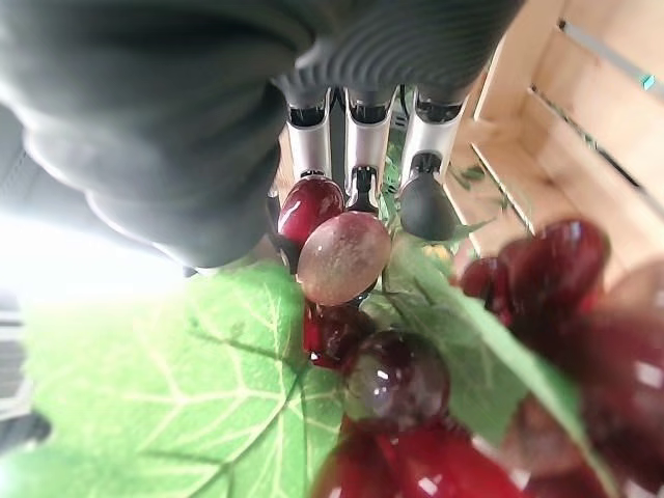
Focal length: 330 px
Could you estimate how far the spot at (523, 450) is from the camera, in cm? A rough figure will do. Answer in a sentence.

The spot at (523, 450) has a depth from the camera of 9 centimetres.

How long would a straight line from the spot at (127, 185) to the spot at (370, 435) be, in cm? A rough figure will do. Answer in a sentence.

The spot at (127, 185) and the spot at (370, 435) are 8 centimetres apart.

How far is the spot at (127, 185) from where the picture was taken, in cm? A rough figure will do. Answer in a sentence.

Measured from the camera, the spot at (127, 185) is 6 centimetres away.

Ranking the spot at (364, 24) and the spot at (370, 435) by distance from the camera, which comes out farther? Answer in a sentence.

Of the spot at (364, 24) and the spot at (370, 435), the one farther from the camera is the spot at (370, 435).

